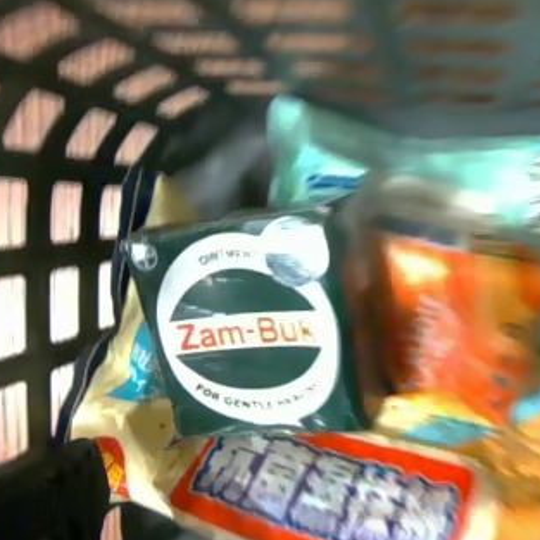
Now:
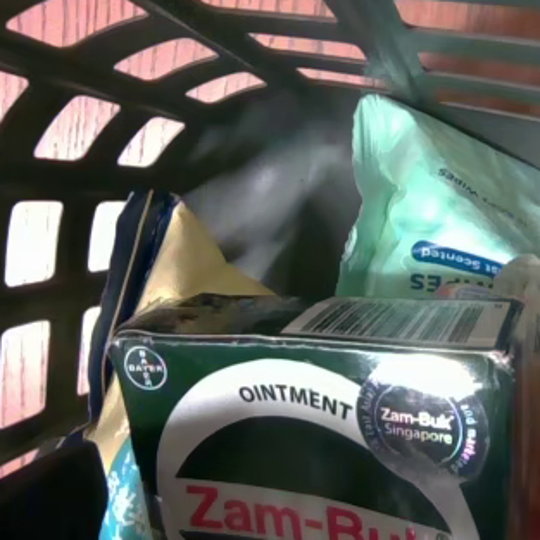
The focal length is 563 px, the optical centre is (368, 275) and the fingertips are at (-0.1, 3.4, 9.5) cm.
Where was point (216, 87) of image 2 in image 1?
[177, 101]
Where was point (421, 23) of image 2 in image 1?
[286, 45]
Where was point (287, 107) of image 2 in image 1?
[225, 116]
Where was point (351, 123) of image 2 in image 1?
[266, 116]
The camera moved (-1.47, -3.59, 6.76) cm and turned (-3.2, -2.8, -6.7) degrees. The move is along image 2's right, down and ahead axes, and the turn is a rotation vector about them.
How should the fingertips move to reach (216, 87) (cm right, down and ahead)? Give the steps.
Same point in image 1: (177, 101)
Lens distortion: small
With the camera's turn undone = (177, 101) rotated by (3.2, 2.8, 6.7) degrees = (227, 49)
Disparity in y = 49 - 87 = -38 px
Pixels from centre = 49 - 275 = -226 px
Depth = (focal length * move down - pixels from centre * move ahead) / disparity = (563 * (-3.59) - (-226) * 6.76) / (-38) = (-2021.17 - (-1527.76)) / (-38) = -493.41 / (-38) = 13.0 cm
Right of the camera = (x - centre x) * depth / focal length = (216 - 368) * 13.0 / 563 = -3.5 cm
Down from the camera = (y - centre y) * depth / focal length = (87 - 275) * 13.0 / 563 = -4.3 cm
Offset = (right, down, depth) - fingertips = (-3.5, -4.3, 13.0) - (-0.1, 3.4, 9.5) = (-3.4, -7.7, 3.5) cm
Between the fingers? no
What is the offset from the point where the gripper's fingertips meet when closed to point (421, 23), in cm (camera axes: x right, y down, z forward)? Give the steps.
Same point in image 1: (286, 45)
Lens distortion: small
With the camera's turn undone = (286, 45) rotated by (3.2, 2.8, 6.7) degrees = (342, 2)
Disparity in x = 342 - 421 = -79 px
Pixels from centre = 342 - 368 = -26 px
Depth = (focal length * move right - pixels from centre * move ahead) / disparity = (563 * (-1.47) - (-26) * 6.76) / (-79) = (-827.61 - (-175.76)) / (-79) = -651.85 / (-79) = 8.3 cm
Right of the camera = (x - centre x) * depth / focal length = (421 - 368) * 8.3 / 563 = 0.8 cm
Down from the camera = (y - centre y) * depth / focal length = (23 - 275) * 8.3 / 563 = -3.7 cm
Offset = (right, down, depth) - fingertips = (0.8, -3.7, 8.3) - (-0.1, 3.4, 9.5) = (0.9, -7.1, -1.2) cm
Between the fingers? no
